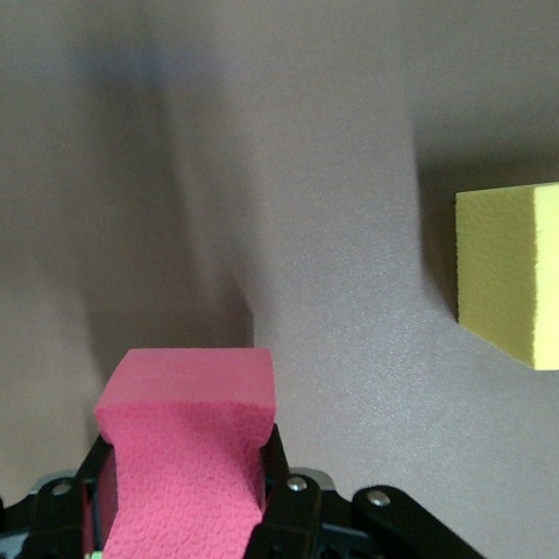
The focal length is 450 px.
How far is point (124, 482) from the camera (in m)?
0.144
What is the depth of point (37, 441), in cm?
22.9
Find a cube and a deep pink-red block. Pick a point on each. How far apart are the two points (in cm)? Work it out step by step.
Cube: pixel (522, 235), depth ≈ 14.5 cm
Deep pink-red block: pixel (185, 416), depth ≈ 14.1 cm
Difference in the image plane ≈ 12.3 cm
Depth difference = 14.5 - 14.1 = 0.4 cm
Total distance = √(difference in the image plane² + depth difference²) = √(12.3² + 0.4²) = 12.3 cm
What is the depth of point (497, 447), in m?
0.211
